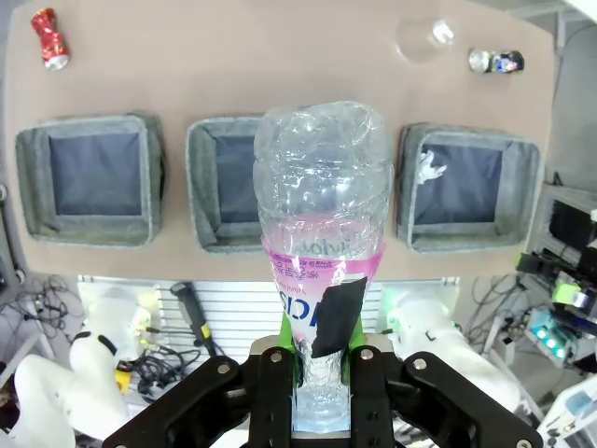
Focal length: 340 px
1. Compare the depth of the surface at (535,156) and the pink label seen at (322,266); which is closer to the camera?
The pink label seen at (322,266)
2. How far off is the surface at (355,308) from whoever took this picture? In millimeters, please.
108 millimetres
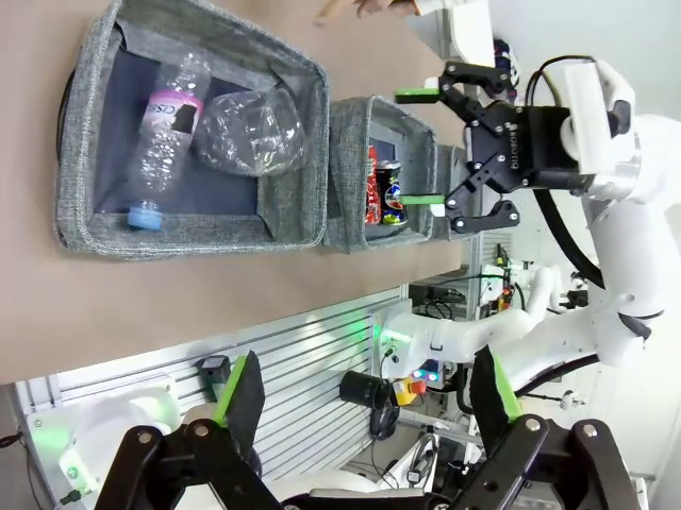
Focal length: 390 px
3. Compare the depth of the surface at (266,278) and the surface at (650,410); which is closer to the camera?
The surface at (266,278)
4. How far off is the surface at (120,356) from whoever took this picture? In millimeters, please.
326 millimetres
